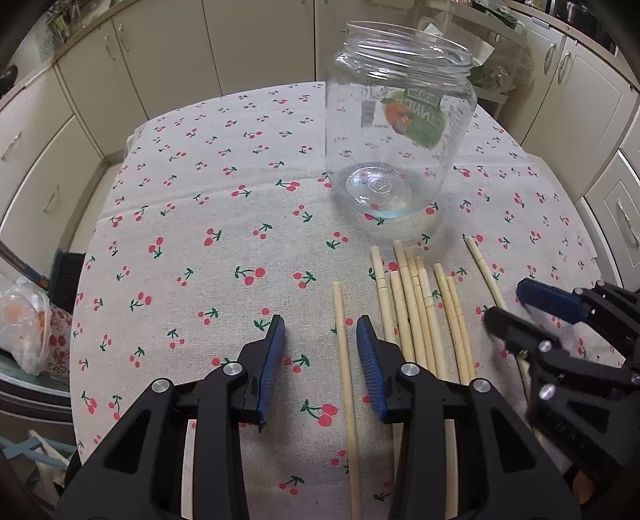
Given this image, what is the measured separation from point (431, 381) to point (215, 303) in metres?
0.120

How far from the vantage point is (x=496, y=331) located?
0.116 metres

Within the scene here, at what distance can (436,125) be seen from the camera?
9.8cm

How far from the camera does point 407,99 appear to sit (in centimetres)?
8.6

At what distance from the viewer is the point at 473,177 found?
19.0 cm

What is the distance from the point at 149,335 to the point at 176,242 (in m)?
0.068

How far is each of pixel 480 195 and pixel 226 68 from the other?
959 mm

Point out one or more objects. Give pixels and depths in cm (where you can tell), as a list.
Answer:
- cherry-print tablecloth [180,240]: 15.7 cm
- plastic bag [23,321]
- clear glass jar [396,132]

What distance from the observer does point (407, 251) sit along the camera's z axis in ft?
0.498

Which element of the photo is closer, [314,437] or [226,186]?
[314,437]

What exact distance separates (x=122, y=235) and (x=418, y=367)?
22.4 centimetres

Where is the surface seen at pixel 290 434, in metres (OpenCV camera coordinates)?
(-0.014, 0.087, 0.101)

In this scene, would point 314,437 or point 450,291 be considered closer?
point 314,437

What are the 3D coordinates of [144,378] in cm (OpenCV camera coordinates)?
(-10.5, 7.1, 10.9)

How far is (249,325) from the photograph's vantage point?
130 mm

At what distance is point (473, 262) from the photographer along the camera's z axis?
14.9 cm

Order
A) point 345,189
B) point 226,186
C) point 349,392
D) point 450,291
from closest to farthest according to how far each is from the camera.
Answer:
point 349,392
point 450,291
point 345,189
point 226,186

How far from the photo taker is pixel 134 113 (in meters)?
0.710
